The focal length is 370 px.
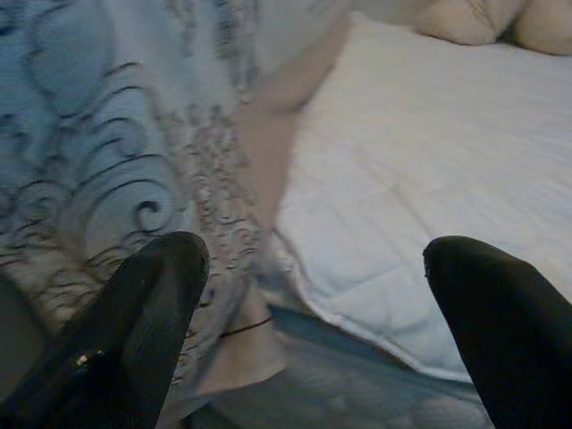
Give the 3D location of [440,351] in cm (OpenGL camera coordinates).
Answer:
(13.2, -11.9, -31.3)

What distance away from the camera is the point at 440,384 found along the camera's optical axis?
12.91 inches

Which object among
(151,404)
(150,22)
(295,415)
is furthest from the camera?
(295,415)

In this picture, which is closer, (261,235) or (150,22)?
(150,22)

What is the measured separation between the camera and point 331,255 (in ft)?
1.12

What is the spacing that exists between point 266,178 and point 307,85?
0.30m

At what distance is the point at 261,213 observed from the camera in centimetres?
34.6

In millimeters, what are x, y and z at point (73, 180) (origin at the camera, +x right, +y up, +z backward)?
(-109, 18, -184)

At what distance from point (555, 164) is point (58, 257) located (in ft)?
2.01

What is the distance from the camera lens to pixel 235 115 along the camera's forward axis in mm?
388

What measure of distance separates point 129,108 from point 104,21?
0.145ft

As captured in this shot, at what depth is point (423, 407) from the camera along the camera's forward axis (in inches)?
13.71

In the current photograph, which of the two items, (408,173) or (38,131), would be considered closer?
(38,131)

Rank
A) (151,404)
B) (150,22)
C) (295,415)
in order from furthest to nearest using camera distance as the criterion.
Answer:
(295,415) → (150,22) → (151,404)

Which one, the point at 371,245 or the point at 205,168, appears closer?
the point at 205,168

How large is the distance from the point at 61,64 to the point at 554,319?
0.668 feet

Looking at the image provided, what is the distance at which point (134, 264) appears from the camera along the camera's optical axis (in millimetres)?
77

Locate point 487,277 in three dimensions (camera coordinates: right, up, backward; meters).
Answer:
(0.042, -0.013, -0.076)

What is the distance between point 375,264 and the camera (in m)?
0.34

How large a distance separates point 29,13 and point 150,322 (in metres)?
0.16

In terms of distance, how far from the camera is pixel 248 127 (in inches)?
16.37

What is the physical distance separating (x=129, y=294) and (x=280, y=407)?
1.294 feet

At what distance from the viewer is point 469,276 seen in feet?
0.27
